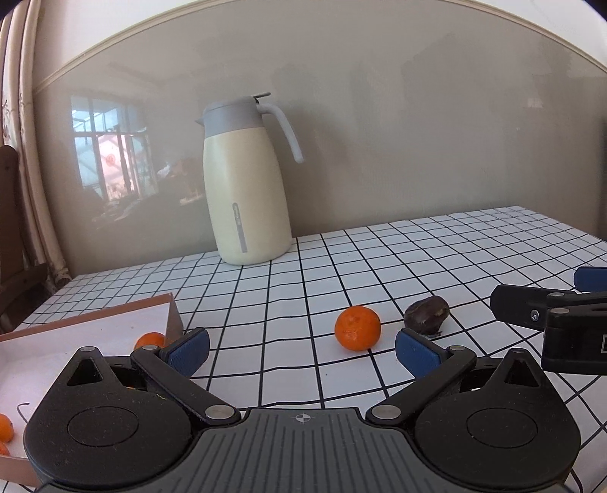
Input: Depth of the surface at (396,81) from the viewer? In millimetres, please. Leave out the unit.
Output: 478
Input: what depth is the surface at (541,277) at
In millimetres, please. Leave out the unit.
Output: 272
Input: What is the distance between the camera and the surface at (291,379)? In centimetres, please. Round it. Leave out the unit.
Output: 22
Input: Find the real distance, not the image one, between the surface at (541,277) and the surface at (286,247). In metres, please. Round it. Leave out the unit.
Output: 0.40
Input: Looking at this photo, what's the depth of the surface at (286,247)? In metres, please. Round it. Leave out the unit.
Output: 0.48
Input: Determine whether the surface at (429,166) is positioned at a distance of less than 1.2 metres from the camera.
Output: yes
